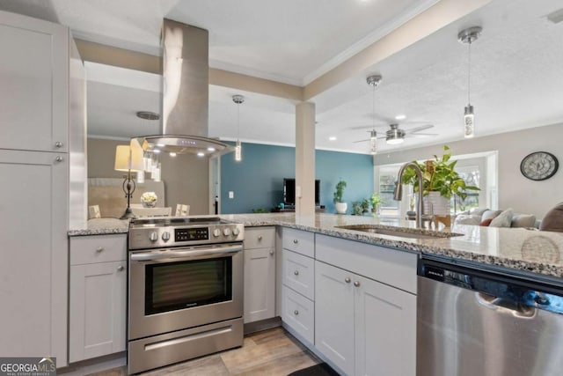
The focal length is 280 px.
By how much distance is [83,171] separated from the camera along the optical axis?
81.2 inches

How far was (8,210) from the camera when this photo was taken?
5.16ft

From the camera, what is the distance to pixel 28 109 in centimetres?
162

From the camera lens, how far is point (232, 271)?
6.75ft

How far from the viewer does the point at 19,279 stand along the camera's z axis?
1588 millimetres

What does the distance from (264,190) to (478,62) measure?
457 centimetres

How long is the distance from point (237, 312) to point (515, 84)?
3795 millimetres

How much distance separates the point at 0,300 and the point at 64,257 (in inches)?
13.8

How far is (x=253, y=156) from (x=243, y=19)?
4.41 metres

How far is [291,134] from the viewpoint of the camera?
5.67 m

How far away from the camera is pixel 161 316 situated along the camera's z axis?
182 cm

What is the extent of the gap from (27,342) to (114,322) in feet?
1.42

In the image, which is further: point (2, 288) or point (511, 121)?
point (511, 121)

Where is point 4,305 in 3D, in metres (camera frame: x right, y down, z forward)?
(-1.53, 0.65, 1.56)

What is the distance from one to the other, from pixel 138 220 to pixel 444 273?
81.0 inches

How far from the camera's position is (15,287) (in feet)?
5.17

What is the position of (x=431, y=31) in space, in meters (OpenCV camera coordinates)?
(0.94, -0.98, 1.76)

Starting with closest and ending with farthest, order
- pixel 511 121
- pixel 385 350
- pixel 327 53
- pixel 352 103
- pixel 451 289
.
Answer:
1. pixel 451 289
2. pixel 385 350
3. pixel 327 53
4. pixel 352 103
5. pixel 511 121

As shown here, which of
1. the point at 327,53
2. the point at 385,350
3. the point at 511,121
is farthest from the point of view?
the point at 511,121

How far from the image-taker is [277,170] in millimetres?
6602

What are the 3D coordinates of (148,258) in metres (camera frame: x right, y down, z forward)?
(-0.84, 0.44, 1.77)

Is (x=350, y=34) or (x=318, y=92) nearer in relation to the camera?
(x=350, y=34)

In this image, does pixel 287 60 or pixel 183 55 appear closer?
pixel 183 55
